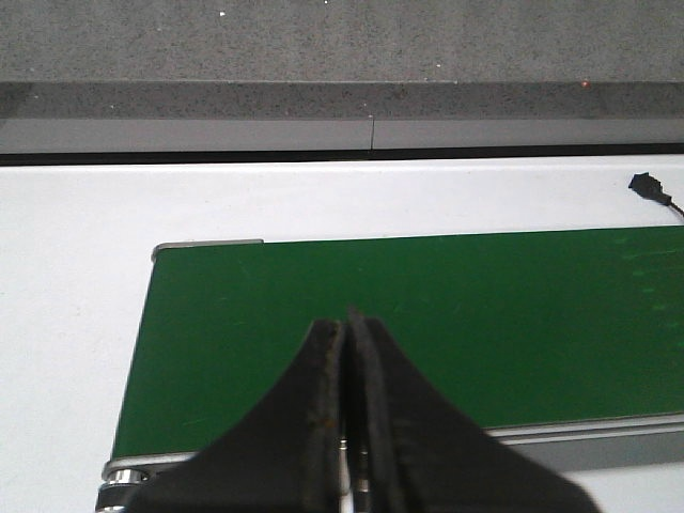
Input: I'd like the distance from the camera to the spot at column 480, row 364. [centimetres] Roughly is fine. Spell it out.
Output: thirty-two centimetres
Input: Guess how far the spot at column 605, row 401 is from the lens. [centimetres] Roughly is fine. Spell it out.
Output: thirty-one centimetres
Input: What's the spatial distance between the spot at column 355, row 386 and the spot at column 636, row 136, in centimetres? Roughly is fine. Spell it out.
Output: fifty-nine centimetres
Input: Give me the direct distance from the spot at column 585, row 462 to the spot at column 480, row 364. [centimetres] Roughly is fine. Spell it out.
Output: ten centimetres
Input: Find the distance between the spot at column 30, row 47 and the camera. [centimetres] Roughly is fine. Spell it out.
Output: fifty-three centimetres
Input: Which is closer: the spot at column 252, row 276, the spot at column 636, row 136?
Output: the spot at column 252, row 276
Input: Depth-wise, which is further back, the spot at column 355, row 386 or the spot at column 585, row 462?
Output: the spot at column 585, row 462
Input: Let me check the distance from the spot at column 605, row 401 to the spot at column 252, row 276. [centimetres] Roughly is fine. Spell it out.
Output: twenty-three centimetres
